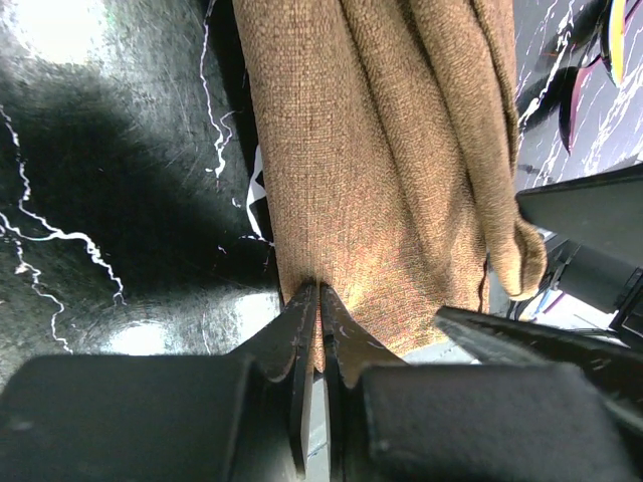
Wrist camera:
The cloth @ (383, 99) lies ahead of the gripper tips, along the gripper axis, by 17 millimeters.
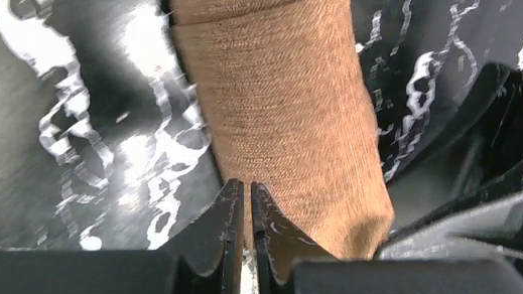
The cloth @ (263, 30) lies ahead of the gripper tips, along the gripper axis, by 51 millimeters.
